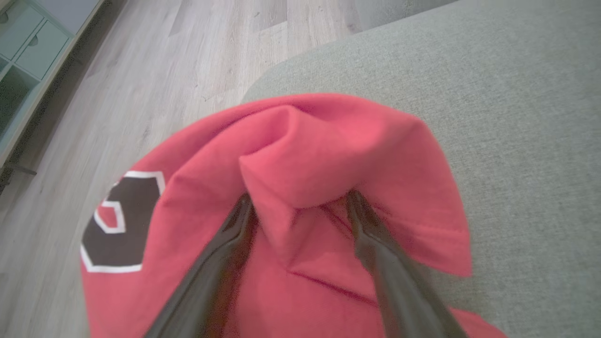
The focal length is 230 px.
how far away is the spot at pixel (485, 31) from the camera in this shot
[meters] 0.188 meters
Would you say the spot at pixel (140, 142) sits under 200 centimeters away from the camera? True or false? True
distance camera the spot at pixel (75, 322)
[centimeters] 70.1 centimeters
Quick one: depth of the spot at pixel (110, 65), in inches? 55.2 inches
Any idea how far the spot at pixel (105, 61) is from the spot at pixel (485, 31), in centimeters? 204.3 centimeters
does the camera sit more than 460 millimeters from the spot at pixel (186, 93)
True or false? True
